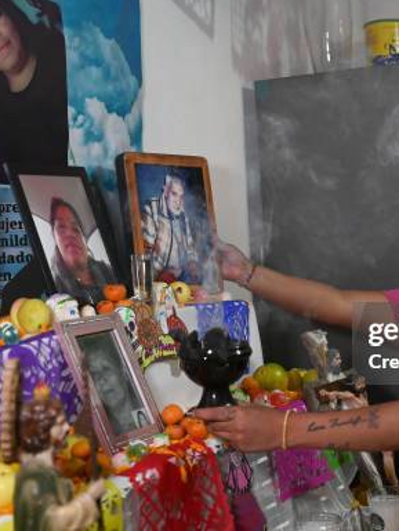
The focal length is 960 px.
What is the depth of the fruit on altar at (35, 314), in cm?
155.2
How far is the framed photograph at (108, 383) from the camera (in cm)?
162.9
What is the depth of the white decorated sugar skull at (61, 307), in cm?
165.2
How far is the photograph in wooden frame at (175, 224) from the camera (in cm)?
213.7
